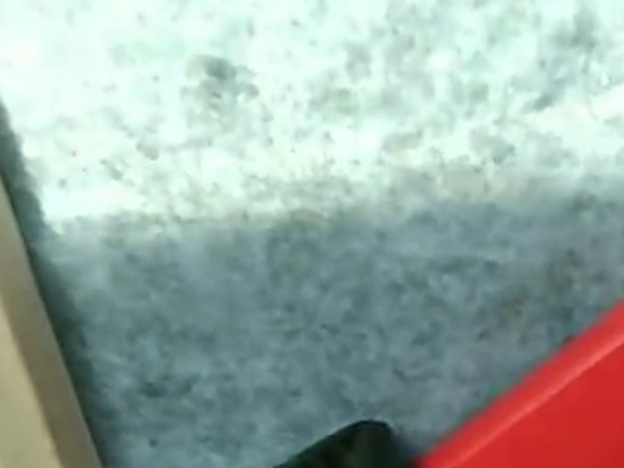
<question>How far does the spot at pixel (204, 452) lie from the point of view of this shot?</question>
<answer>That's 0.124m.</answer>
<question>Say the depth of the spot at pixel (352, 132).</question>
<answer>Close to 0.108m.</answer>
<question>How far back from the lens is the spot at pixel (66, 388)?</question>
<answer>Around 0.123m.</answer>
<question>From where this photo was taken, how far away is the spot at pixel (443, 256)?</question>
<answer>0.109m or so.</answer>
<question>For this image, determine the depth of the spot at pixel (480, 134).</question>
<answer>The depth is 0.105m.</answer>
<question>Estimate the distance from the camera to the spot at pixel (143, 150).</question>
<answer>Close to 0.115m.</answer>
